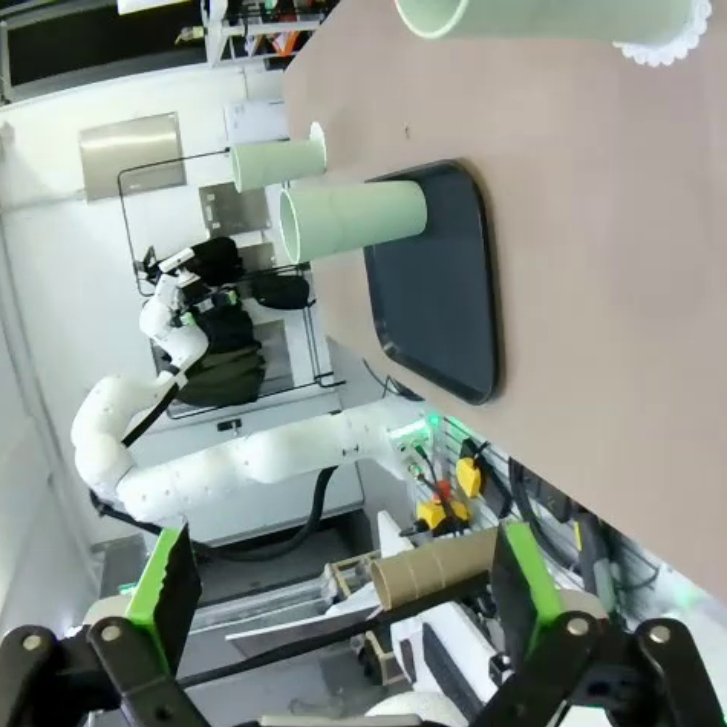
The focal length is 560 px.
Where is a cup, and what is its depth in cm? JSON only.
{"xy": [329, 221], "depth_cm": 57.4}
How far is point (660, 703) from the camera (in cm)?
8.2
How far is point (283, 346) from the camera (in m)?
4.485
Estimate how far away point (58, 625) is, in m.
3.234
